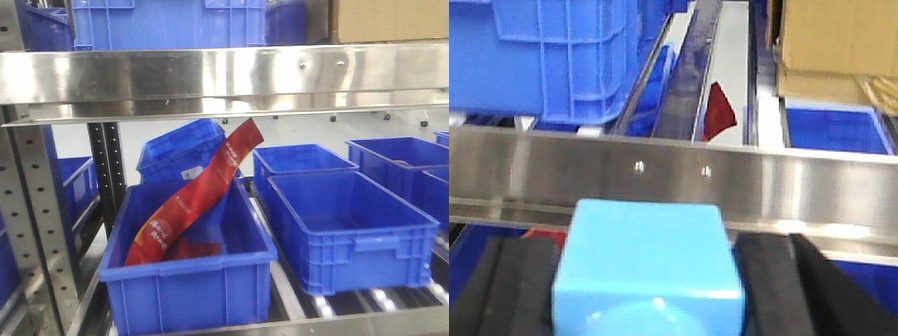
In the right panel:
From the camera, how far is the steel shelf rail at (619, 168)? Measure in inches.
It's about 21.7 in away.

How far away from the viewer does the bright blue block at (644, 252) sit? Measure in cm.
Estimated at 10.4 cm.

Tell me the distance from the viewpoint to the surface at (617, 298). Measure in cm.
Its depth is about 9.6 cm.

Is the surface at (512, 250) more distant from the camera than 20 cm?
Nope

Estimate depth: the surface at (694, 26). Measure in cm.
The depth is 90.6 cm.

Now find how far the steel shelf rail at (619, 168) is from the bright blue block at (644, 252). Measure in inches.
Around 17.6 in.

